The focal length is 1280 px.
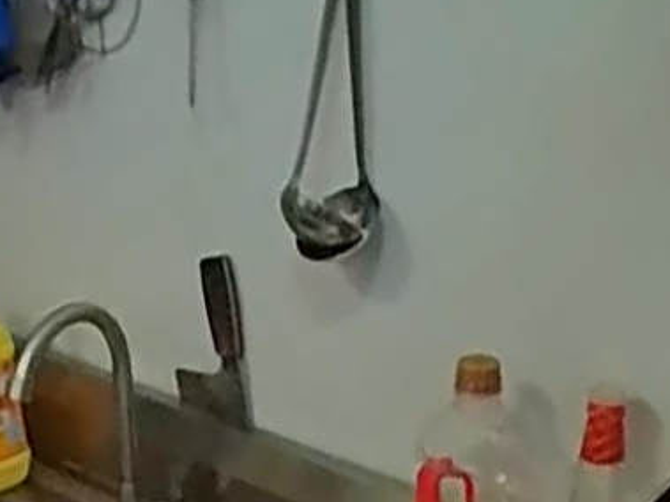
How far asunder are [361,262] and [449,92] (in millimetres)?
169

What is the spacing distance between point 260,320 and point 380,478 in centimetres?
19.6

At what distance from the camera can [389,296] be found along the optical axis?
1.14 m

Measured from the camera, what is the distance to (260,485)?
4.161 feet

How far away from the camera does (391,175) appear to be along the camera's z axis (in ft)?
3.58

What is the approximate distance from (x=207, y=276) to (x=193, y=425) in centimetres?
15.3

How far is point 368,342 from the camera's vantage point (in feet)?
3.84

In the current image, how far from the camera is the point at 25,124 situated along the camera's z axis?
155.3 cm

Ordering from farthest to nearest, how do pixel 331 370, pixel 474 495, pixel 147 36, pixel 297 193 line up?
pixel 147 36
pixel 331 370
pixel 297 193
pixel 474 495

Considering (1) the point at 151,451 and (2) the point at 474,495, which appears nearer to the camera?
(2) the point at 474,495

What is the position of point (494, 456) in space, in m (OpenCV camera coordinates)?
(0.130, 0.169, 1.042)

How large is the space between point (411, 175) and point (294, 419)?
0.30 metres

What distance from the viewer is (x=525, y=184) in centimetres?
114.6

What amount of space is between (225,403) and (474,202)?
1.190 feet

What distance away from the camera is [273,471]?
4.169ft

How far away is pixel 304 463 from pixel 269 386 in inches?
3.47

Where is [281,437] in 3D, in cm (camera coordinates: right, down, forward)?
(-5.2, 18.3, 125.6)

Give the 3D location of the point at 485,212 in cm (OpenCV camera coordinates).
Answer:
(13.3, -3.4, 113.3)

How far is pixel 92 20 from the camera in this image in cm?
136.4

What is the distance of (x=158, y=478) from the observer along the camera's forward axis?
127.0 centimetres

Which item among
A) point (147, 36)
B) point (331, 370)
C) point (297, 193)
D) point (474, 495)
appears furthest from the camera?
point (147, 36)

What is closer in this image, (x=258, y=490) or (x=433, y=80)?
(x=433, y=80)

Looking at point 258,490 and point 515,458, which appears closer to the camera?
point 515,458
